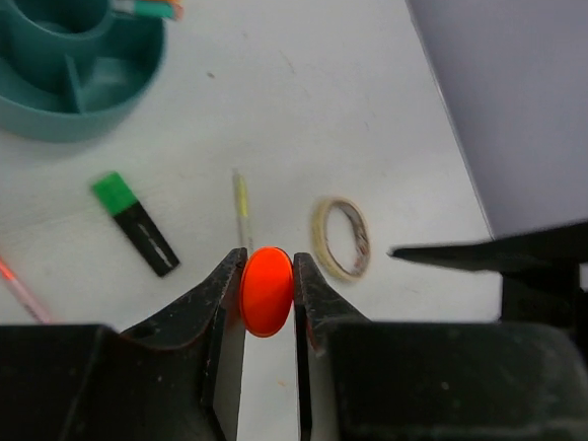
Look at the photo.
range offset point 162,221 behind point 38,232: 2 inches
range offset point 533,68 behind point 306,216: 4 inches
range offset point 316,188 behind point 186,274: 4 inches
